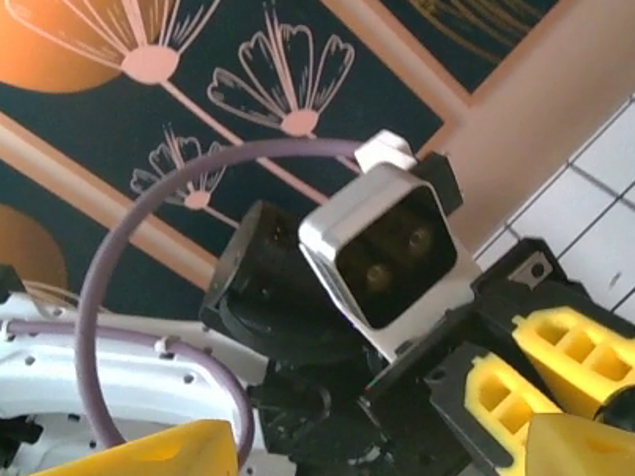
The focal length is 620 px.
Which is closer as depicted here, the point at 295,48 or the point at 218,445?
the point at 218,445

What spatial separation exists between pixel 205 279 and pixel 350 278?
0.604 meters

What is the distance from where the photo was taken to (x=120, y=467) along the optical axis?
0.077 metres

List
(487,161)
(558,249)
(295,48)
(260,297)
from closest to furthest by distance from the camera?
(260,297)
(558,249)
(295,48)
(487,161)

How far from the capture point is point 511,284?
0.727 ft

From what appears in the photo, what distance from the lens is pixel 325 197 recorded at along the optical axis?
75.5 cm

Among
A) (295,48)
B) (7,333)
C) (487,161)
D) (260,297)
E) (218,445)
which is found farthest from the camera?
(487,161)

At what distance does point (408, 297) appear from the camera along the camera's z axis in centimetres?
20.9

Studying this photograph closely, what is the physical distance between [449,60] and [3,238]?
54.4 cm

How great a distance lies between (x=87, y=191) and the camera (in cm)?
71.0

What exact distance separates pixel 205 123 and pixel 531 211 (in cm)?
38.2

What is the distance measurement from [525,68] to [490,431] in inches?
25.09

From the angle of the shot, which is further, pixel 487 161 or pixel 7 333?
pixel 487 161

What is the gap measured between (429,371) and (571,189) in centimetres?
51.9

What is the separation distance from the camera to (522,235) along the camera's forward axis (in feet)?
2.258

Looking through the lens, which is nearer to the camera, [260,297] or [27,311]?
[260,297]

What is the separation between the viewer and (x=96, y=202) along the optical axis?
717 millimetres

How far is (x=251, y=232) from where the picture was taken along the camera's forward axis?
285mm

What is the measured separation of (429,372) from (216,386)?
162mm

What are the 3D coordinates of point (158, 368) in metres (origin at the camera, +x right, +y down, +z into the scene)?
(-0.088, 0.072, 0.357)

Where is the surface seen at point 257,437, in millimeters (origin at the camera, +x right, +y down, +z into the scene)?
(-34, 114, 363)

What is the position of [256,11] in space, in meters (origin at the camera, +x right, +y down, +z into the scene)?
(-0.064, -0.239, 0.656)

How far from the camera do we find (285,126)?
0.713 metres
